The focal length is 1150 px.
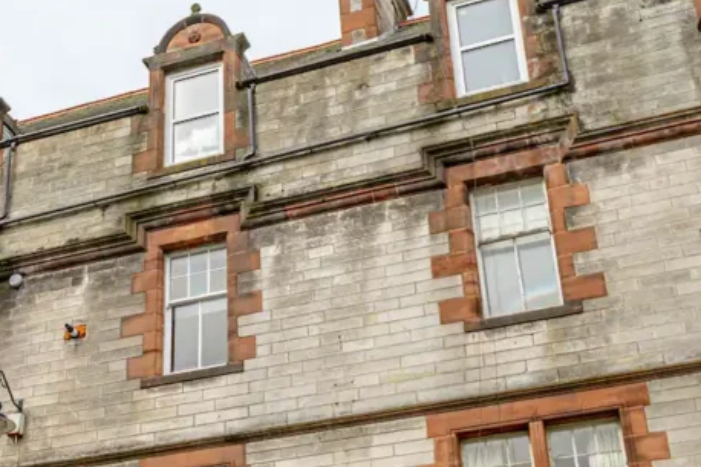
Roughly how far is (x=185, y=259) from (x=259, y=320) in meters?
1.79

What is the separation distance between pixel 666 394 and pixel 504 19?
19.9 ft

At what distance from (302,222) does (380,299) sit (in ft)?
5.68

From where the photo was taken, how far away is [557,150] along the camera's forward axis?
14.8m

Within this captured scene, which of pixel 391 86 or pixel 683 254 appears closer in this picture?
pixel 683 254

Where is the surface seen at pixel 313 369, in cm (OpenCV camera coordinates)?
(-47, 170, 1423)

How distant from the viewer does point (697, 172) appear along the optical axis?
14.1m

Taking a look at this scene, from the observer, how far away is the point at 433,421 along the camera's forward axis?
13.4 m

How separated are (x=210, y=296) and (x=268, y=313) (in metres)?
1.07

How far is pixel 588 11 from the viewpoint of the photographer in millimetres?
15817

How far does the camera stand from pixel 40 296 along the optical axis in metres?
16.2

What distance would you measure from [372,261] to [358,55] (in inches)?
134

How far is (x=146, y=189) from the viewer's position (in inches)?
650

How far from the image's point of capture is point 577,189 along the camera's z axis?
1445cm

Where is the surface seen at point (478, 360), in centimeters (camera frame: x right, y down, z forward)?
(150, 151, 1364)

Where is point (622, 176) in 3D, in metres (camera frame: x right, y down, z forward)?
(3.27, -0.66, 14.36)

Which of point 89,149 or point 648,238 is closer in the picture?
point 648,238

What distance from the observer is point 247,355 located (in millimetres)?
14631

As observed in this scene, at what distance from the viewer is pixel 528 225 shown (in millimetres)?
14657

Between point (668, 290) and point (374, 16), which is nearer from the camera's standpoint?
point (668, 290)

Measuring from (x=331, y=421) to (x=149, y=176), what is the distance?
5.10 m
